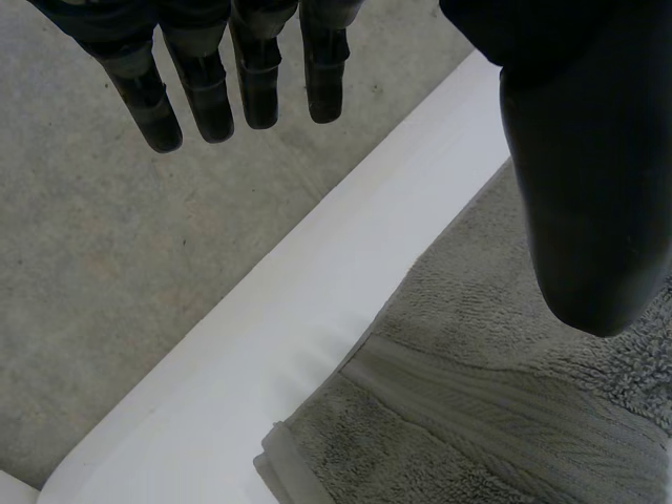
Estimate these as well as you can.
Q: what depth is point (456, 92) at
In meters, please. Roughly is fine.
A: 0.67
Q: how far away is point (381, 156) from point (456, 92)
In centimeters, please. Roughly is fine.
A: 16
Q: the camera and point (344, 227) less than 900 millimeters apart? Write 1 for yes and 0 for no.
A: 1
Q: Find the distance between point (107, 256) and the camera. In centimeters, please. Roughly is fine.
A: 56
